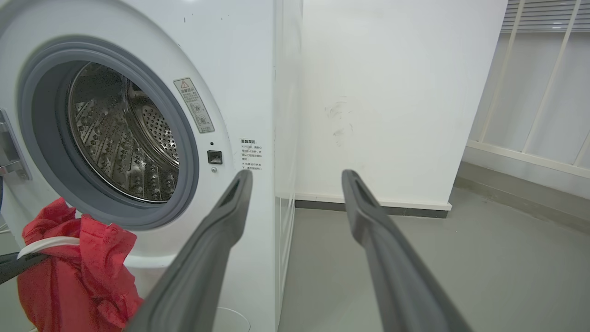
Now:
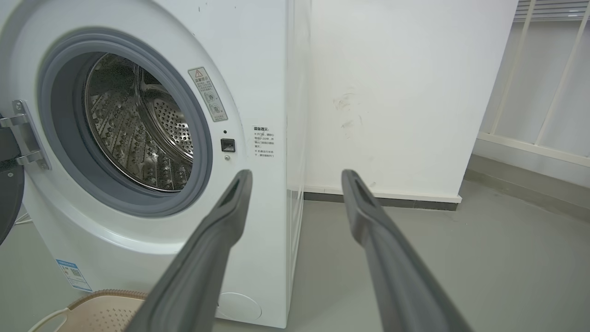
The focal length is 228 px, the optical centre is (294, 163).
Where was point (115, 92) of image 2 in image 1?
[101, 99]
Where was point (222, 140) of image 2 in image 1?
[209, 152]
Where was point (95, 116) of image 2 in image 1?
[80, 123]
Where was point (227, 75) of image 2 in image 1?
[214, 87]
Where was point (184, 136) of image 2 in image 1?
[173, 144]
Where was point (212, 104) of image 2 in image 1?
[198, 115]
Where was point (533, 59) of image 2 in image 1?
[519, 69]
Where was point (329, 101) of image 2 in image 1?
[321, 109]
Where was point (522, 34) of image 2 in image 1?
[509, 45]
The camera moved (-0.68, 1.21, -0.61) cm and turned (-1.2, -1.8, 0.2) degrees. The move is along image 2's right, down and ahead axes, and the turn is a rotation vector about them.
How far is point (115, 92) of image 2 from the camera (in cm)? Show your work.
Match in image 1: (101, 99)
Lens distortion: small
Without the rotation = (101, 99) rotated by (1.2, 1.8, -0.2) degrees = (112, 96)
Disparity in y = 96 - 92 = 4 px, too small to triangulate
Depth ~ 65.6 cm
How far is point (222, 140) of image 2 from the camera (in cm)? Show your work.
Match in image 1: (209, 152)
Lens distortion: small
Without the rotation = (209, 152) rotated by (1.2, 1.8, -0.2) degrees = (217, 148)
Disparity in y = 148 - 140 = 8 px, too small to triangulate
Depth ~ 36.9 cm
